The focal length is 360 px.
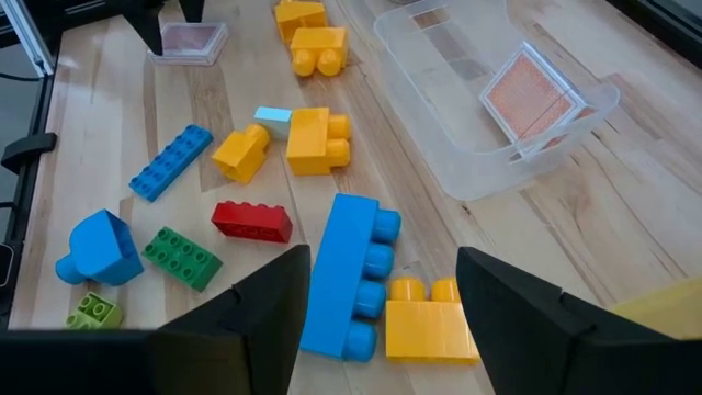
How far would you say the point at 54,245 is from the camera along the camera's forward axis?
35.3cm

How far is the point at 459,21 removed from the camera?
461 millimetres

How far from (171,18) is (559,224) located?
0.599 m

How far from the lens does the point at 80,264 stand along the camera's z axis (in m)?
0.302

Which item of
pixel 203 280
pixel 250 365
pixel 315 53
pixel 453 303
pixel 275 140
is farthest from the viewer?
pixel 315 53

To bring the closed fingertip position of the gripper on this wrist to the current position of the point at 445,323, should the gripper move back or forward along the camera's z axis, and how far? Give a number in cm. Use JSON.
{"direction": "forward", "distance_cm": 13.8}

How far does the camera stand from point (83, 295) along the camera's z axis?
0.321 m

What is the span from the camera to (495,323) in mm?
83

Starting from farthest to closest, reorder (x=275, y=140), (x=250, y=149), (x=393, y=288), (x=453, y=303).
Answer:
1. (x=275, y=140)
2. (x=250, y=149)
3. (x=393, y=288)
4. (x=453, y=303)

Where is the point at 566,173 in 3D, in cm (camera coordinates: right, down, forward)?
(20.1, -2.4, 32.9)

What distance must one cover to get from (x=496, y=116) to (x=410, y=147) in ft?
0.293

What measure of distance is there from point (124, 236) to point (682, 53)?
60.8 centimetres

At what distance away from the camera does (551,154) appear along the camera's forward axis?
30.2cm

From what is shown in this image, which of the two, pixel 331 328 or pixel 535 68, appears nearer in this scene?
pixel 331 328

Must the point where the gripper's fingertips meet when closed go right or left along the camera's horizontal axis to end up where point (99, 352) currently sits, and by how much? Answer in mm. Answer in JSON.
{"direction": "left", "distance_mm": 36}

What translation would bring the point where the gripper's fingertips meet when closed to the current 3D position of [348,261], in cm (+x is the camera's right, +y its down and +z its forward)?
(-1.2, 3.0, 17.1)

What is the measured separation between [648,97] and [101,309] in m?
0.558

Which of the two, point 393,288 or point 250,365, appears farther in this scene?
point 393,288

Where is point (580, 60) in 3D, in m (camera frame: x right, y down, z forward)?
(0.261, -0.157, 0.401)

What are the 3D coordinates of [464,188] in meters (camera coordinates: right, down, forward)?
(0.098, -0.010, 0.307)

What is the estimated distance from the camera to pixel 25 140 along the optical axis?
0.423 metres

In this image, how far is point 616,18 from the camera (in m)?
0.430

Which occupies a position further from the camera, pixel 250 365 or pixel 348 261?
pixel 348 261

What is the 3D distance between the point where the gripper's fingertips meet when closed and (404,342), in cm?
16.0

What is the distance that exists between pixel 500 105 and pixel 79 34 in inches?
24.70

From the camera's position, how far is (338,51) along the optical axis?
418 millimetres

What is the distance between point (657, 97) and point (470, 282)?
16.11 inches
